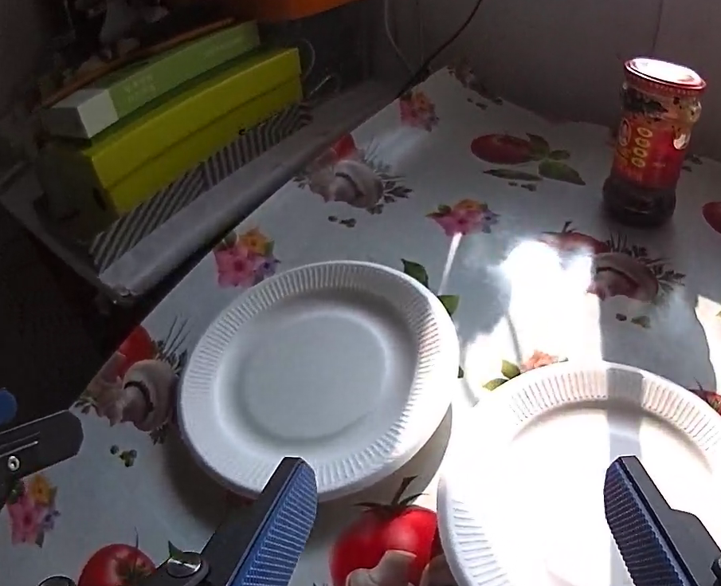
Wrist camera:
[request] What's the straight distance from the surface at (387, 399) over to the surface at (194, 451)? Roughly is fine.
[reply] 5 in
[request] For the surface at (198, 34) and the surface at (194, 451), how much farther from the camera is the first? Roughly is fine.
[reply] 9 in
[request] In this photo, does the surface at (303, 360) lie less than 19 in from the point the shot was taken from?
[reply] yes
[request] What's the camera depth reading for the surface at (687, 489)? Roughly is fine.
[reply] 8 in
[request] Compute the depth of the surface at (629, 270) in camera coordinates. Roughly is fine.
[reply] 13 in
